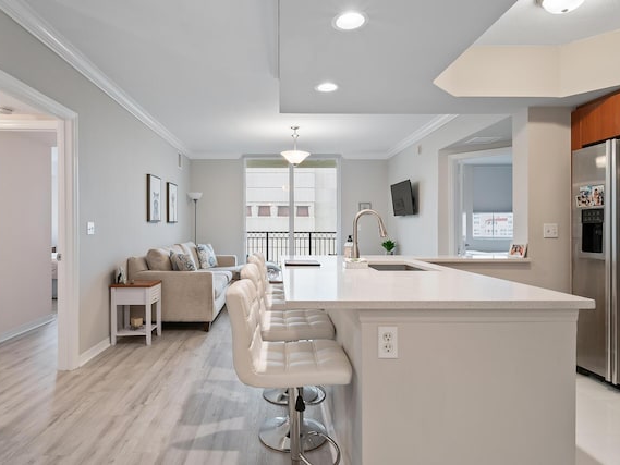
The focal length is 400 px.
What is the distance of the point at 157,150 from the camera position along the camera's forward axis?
5539 mm

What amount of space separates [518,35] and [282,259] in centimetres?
241

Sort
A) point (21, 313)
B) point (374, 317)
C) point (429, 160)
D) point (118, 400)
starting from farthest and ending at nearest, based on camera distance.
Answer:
point (429, 160) → point (21, 313) → point (118, 400) → point (374, 317)

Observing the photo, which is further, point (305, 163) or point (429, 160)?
point (305, 163)

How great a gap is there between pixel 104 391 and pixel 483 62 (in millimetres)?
3830

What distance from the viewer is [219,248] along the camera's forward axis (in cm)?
760

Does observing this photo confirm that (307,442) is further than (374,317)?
Yes

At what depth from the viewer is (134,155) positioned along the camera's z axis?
15.2 ft

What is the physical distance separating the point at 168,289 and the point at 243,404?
215 cm

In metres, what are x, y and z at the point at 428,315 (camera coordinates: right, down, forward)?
(0.45, 0.32, 1.54)

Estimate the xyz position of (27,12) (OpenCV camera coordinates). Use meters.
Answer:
(-1.82, -1.42, 2.54)

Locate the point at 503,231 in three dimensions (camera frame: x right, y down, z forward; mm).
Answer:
(4031, -23, 8446)

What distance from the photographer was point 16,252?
4364 mm

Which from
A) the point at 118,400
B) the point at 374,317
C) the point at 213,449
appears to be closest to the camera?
the point at 374,317

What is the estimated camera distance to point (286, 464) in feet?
6.42

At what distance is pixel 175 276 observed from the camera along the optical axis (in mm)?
4403

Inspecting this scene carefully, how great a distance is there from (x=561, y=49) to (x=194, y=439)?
3.79 meters

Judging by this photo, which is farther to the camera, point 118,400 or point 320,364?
point 118,400

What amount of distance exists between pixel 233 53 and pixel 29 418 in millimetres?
2927

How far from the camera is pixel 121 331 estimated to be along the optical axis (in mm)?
3971

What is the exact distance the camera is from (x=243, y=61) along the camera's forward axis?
338 centimetres

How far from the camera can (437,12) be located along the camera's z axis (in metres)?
1.97

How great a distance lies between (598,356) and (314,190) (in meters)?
5.51
